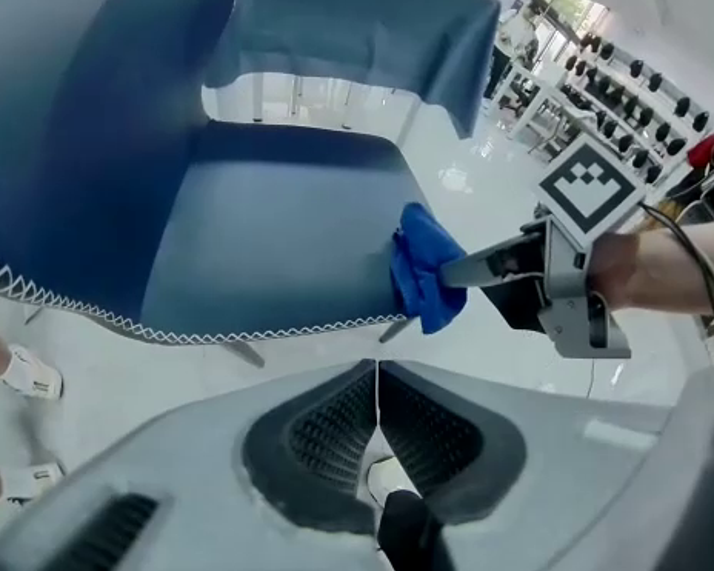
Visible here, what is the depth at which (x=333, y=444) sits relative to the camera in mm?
84

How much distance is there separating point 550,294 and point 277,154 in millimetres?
395

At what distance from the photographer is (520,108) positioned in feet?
9.187

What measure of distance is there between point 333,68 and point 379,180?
1.020ft

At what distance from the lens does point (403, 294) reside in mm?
264

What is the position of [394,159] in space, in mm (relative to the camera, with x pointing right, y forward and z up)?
(72, 408, 247)

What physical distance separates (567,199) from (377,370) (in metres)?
0.163

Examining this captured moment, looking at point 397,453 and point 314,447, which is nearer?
point 314,447

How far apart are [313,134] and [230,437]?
0.460 metres

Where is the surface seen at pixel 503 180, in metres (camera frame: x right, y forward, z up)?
(1.123, 1.453, 0.774)

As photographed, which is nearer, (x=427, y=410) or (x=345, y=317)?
(x=427, y=410)

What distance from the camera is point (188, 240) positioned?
232 millimetres

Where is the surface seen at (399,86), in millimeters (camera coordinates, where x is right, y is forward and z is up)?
(99, 444, 490)

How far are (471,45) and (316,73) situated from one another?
370 millimetres

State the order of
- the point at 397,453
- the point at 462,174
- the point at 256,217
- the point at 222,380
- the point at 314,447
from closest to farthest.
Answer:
the point at 314,447, the point at 397,453, the point at 256,217, the point at 222,380, the point at 462,174

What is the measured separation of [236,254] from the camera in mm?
244

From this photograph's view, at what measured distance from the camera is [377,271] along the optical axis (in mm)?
283

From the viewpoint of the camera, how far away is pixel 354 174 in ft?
1.160

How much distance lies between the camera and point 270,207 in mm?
283

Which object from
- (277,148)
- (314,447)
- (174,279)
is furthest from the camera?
(277,148)

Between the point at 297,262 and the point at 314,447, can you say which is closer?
the point at 314,447

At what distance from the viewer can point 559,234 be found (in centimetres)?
12.2

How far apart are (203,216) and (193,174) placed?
0.270 ft
